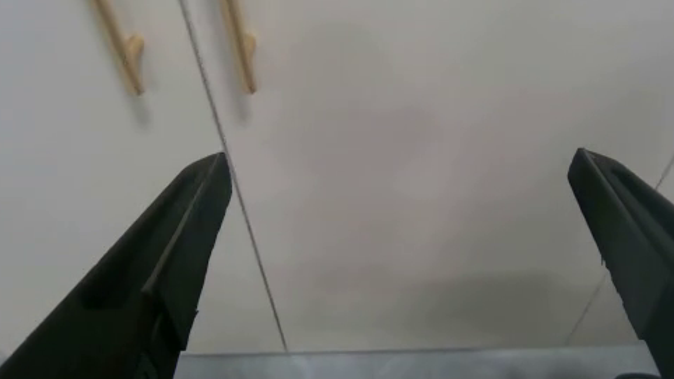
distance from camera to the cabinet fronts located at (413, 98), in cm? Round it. roughly 35cm
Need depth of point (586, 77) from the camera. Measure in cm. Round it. roughly 34cm
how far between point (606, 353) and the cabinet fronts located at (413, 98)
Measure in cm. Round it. roughly 67cm
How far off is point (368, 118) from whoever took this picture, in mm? roughly 367mm
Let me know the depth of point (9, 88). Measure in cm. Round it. roughly 35cm
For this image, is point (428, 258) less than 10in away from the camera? no
